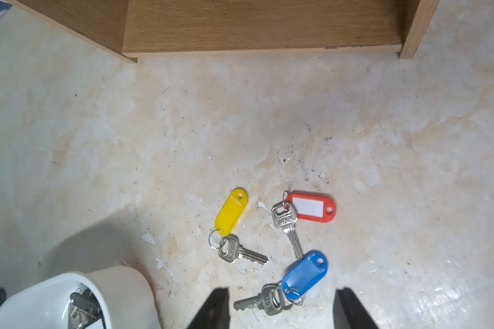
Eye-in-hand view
If the red tag at (315, 206) and the yellow oval plastic tag at (236, 203) traded places, would the yellow oval plastic tag at (236, 203) end up to the right or left of the red tag at (315, 206)? Return JSON. -> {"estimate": "right"}
To set a cup at the far right of the pair in the image, next to which object should it go, the red tag at (315, 206) or the yellow oval plastic tag at (236, 203)? Return JSON. -> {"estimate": "the red tag"}
